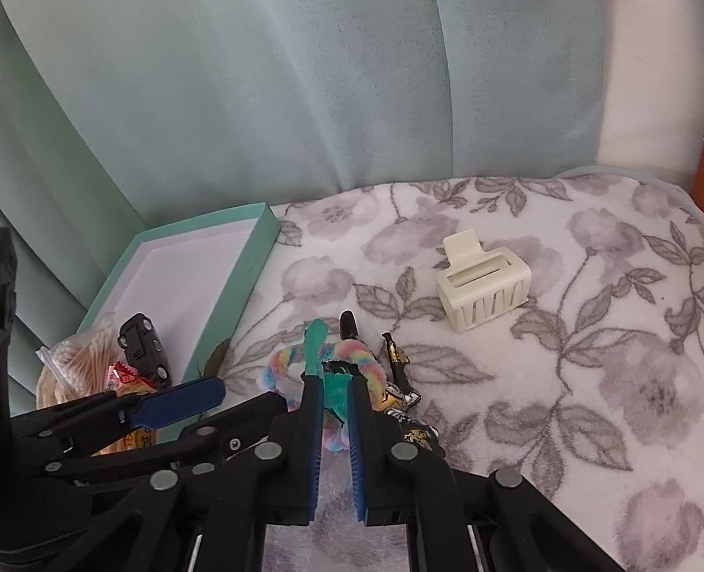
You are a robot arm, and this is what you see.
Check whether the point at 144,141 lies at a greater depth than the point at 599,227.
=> yes
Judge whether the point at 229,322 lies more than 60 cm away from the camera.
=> no
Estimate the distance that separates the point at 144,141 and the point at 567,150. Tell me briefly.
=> Estimated: 39.5 cm.
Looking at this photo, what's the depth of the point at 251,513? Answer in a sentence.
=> It's about 5.3 cm away.
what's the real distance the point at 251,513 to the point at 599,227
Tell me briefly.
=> 26.2 cm or so.
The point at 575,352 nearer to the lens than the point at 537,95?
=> yes
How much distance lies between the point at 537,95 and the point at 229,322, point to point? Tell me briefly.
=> ~28.7 cm
